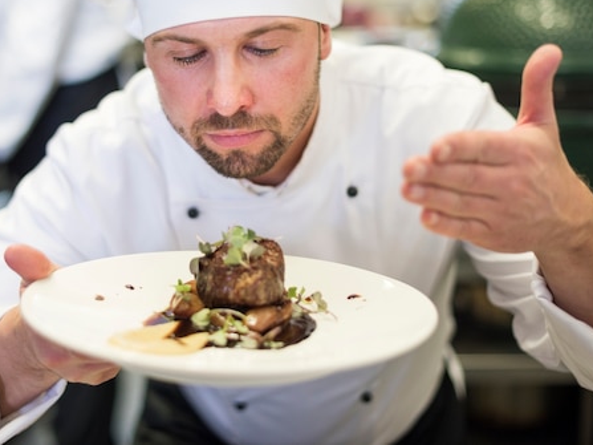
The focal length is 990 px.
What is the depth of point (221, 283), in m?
1.13
